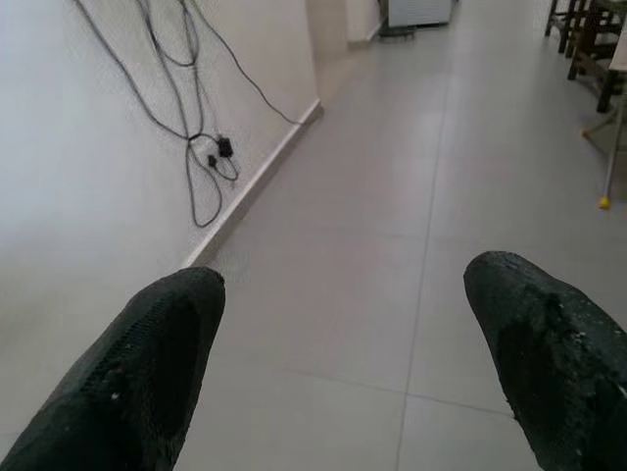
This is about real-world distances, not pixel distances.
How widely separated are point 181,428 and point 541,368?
0.068 meters

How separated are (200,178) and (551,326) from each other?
117.9 centimetres

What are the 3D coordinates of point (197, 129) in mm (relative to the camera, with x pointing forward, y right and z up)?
(1136, -333, 291)

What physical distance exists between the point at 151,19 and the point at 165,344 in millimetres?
1055

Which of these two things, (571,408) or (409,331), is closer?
(571,408)

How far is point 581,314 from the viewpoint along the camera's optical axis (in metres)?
0.067

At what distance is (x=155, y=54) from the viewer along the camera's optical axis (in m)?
0.953

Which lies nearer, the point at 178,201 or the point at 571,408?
the point at 571,408

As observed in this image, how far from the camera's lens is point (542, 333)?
70mm

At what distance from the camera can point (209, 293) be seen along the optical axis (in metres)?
0.093

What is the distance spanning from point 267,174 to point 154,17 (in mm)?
704

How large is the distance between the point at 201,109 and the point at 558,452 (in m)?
1.196

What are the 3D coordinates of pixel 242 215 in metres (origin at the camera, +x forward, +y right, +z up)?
(1.399, -0.252, 0.055)

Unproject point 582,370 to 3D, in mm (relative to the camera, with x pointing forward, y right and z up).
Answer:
(62, 41, -22)

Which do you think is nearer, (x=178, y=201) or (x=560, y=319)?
(x=560, y=319)

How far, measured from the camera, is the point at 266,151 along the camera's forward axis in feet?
5.051

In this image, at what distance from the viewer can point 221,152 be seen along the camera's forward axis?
124.3 cm

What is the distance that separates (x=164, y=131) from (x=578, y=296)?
1.069m

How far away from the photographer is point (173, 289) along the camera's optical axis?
0.271 ft

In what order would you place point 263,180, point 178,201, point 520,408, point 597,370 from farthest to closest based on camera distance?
1. point 263,180
2. point 178,201
3. point 520,408
4. point 597,370

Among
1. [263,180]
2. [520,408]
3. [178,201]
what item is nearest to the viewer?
[520,408]

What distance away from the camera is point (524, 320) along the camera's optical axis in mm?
75

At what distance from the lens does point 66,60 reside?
0.746m
